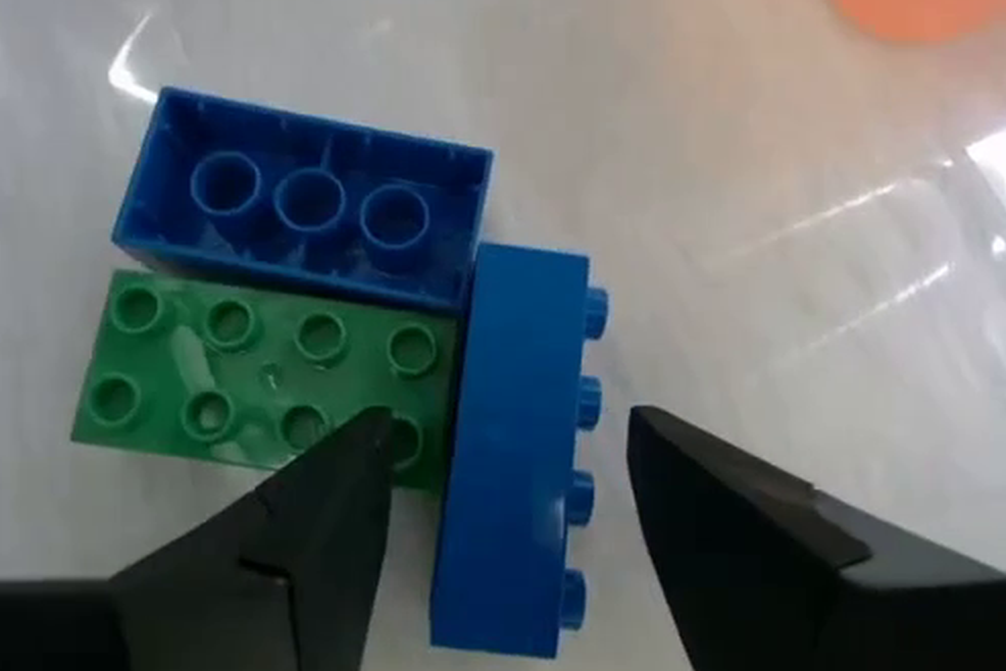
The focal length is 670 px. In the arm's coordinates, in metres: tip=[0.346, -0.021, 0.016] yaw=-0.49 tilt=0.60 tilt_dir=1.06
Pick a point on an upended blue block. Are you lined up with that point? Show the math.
Upended blue block: at (511, 447)
Going straight down, the gripper lands at: (527, 440)
Error right in the image: about -0.003 m
Error up in the image: about -0.001 m
Image right, in the arm's axes = (cos(yaw), sin(yaw)) = (cos(-0.49), sin(-0.49)) = (0.882, -0.471)
Image up, in the arm's axes = (-sin(yaw), cos(yaw)) = (0.471, 0.882)
Move = error right * image right + error up * image up = -0.003 * (0.882, -0.471) + (-0.001) * (0.471, 0.882) = (-0.003, 0.001) m
Target = tip + move = (0.346, -0.021) + (-0.003, 0.001) = (0.343, -0.020) m
Distance to move = sqrt((-0.003)^2 + 0.001^2) = 0.003 m
Lined up (within 0.02 m)? 0.003 < 0.02, so yes
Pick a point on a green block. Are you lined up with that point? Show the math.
Green block: at (241, 376)
Going straight down, the gripper lands at: (527, 440)
Error right in the image: about -0.051 m
Error up in the image: about 0.013 m
Image right, in the arm's axes = (cos(yaw), sin(yaw)) = (cos(-0.49), sin(-0.49)) = (0.882, -0.471)
Image up, in the arm's axes = (-sin(yaw), cos(yaw)) = (0.471, 0.882)
Move = error right * image right + error up * image up = -0.051 * (0.882, -0.471) + 0.013 * (0.471, 0.882) = (-0.039, 0.035) m
Target = tip + move = (0.346, -0.021) + (-0.039, 0.035) = (0.307, 0.014) m
Distance to move = sqrt((-0.039)^2 + 0.035^2) = 0.052 m
Lined up (within 0.02 m)? 0.052 >= 0.02, so no
